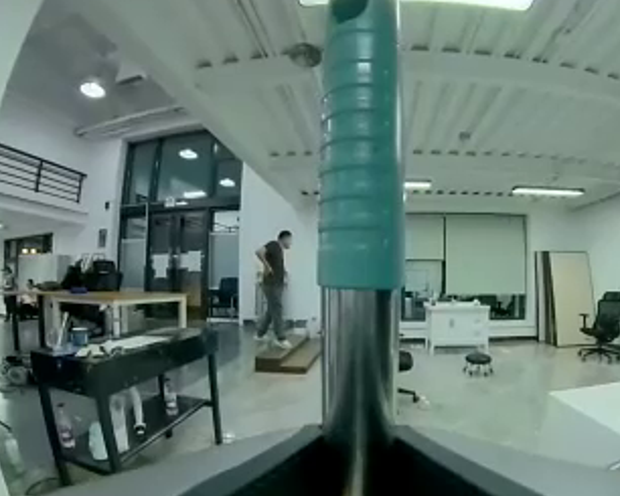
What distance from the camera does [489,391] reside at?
2649 mm

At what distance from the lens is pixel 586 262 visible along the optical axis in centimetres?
434.7

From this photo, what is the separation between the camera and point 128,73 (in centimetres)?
503.7

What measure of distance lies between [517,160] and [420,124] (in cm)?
169.6

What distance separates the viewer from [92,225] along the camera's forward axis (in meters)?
6.488

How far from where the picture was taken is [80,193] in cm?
658.5

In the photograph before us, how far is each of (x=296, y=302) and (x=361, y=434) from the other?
18.242 feet

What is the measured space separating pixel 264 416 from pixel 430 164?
3674 mm

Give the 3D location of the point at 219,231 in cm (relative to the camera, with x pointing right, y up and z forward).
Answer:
(-177.2, 33.2, 601.3)

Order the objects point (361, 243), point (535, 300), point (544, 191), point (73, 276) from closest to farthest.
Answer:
point (361, 243) < point (544, 191) < point (535, 300) < point (73, 276)

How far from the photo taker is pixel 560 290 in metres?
4.417

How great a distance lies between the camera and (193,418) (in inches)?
91.29

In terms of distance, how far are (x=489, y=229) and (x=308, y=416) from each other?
4.731 metres

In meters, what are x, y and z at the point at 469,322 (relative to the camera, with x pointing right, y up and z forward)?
(2.534, -1.179, 4.367)

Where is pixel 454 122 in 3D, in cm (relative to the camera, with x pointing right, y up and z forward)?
(151.0, 138.7, 296.9)

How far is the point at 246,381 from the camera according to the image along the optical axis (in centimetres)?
329.5

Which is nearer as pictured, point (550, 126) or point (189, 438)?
point (189, 438)

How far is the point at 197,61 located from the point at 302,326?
4424mm

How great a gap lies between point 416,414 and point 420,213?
13.080ft

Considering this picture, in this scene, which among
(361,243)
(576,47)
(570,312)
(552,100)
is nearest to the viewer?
(361,243)

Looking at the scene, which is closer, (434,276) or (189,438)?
(189,438)

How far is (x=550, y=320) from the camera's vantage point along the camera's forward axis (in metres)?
4.487
